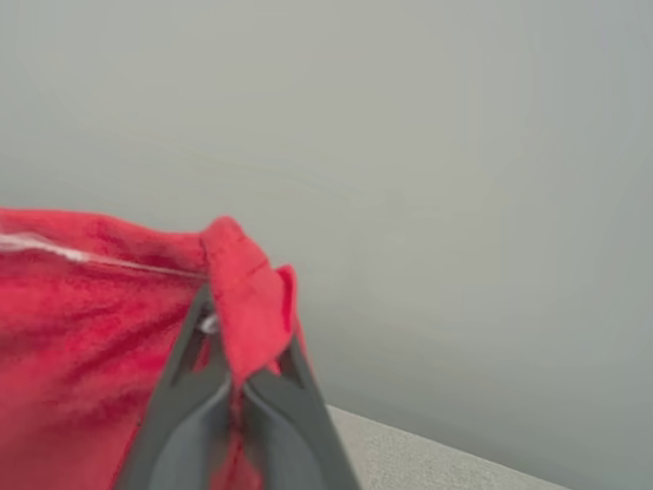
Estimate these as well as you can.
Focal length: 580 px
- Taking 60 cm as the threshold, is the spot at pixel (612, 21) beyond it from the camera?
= Nope.
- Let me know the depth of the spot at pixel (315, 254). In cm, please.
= 57.9
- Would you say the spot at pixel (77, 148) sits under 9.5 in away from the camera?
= Nope.
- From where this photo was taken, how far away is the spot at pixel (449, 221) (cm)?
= 51.8
